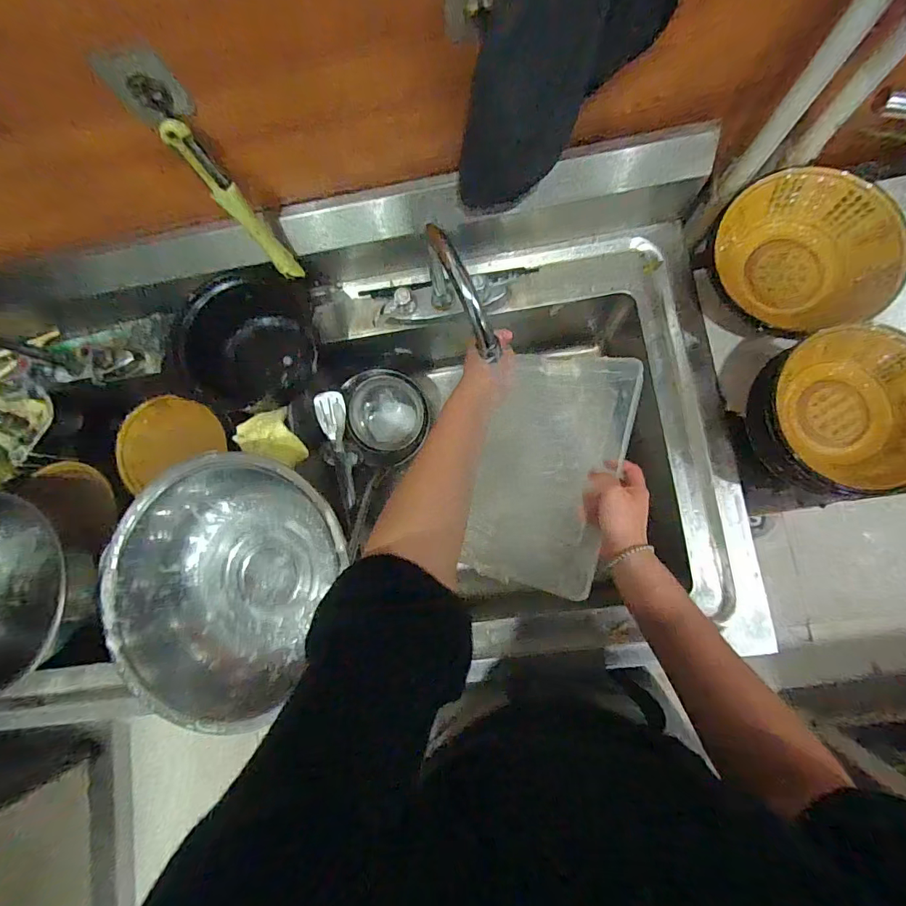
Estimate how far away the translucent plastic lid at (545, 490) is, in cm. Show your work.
Opposite edges: (581, 355), (523, 588)
True size ≈ 30.2 cm
Size in the image = √((581 - 523)² + (588 - 355)²) = 240 px
Focal length ≈ 450 px
Distance = focal length × true size / size in the image = 450 × 30.2 / 240 = 56.6 cm
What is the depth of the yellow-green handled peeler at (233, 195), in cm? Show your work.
Opposite edges: (164, 120), (302, 278)
True size ≈ 22.8 cm
Size in the image = √((302 - 164)² + (278 - 120)²) = 210 px
Distance = focal length × true size / size in the image = 450 × 22.8 / 210 = 48.9 cm
